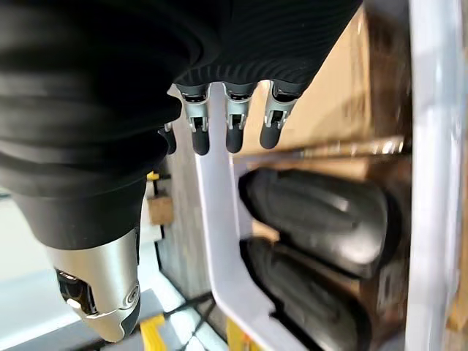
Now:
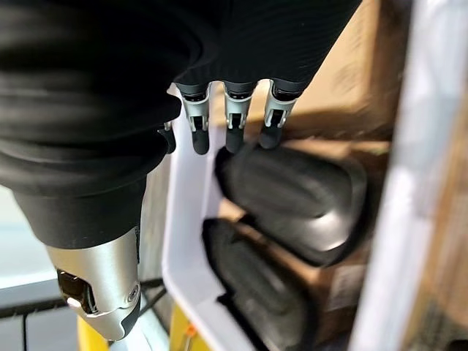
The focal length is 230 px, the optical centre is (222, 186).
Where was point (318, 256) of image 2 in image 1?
[358, 268]
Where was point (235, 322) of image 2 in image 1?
[291, 334]
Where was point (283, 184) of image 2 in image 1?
[309, 203]
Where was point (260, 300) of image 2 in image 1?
[311, 312]
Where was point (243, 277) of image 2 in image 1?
[289, 291]
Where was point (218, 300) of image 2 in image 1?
[271, 315]
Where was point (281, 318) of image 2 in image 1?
[334, 327]
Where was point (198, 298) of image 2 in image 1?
[251, 315]
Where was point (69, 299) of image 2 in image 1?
on the gripper
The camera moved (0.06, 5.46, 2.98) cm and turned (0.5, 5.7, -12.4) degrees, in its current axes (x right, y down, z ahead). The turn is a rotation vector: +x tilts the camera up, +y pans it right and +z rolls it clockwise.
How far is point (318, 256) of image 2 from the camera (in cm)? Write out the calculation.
Match in image 1: (358, 268)
Lens distortion: small
With the camera's turn undone = (358, 268) rotated by (-0.5, -5.7, 12.4) degrees = (310, 290)
Shift in y = 290 - 256 = 34 px
Pixels from centre = 290 - 186 = 104 px
Depth = (focal length * move down - pixels from centre * move ahead) / shift = (230 * 5.46 - 104 * 2.98) / 34 = (1255.8 - 309.92) / 34 = 945.88 / 34 = 27.8 cm
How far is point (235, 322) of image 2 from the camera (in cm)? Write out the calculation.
Match in image 1: (291, 334)
Lens distortion: small
With the camera's turn undone = (291, 334) rotated by (-0.5, -5.7, 12.4) degrees = (234, 343)
Shift in y = 343 - 322 = 21 px
Pixels from centre = 343 - 186 = 157 px
Depth = (focal length * move down - pixels from centre * move ahead) / shift = (230 * 5.46 - 157 * 2.98) / 21 = (1255.8 - 467.86) / 21 = 787.94 / 21 = 37.5 cm
